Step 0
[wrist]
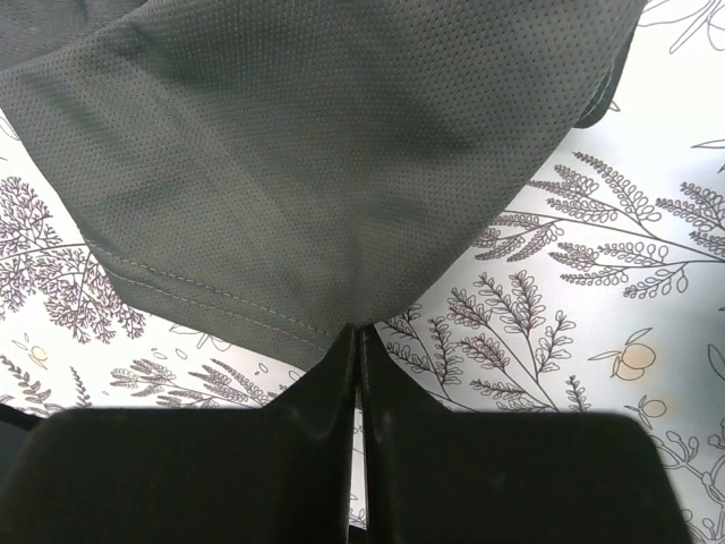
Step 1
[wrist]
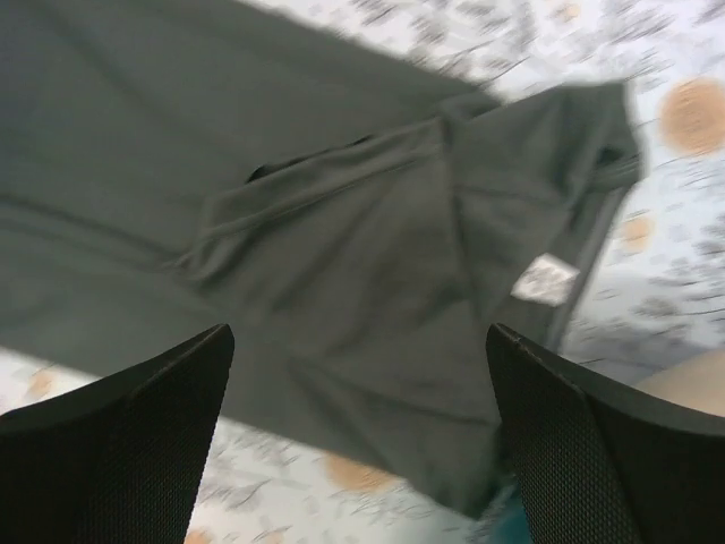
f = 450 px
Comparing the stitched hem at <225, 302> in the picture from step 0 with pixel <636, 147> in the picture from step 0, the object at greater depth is the stitched hem at <225, 302> in the picture from step 0.
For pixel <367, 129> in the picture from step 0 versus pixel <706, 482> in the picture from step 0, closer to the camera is pixel <367, 129> in the picture from step 0.
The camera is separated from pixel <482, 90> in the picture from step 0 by 10.7 cm.
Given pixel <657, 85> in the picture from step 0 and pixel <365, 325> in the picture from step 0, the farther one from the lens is pixel <365, 325> in the picture from step 0.
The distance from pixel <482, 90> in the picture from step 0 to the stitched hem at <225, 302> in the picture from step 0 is 10.6 cm.
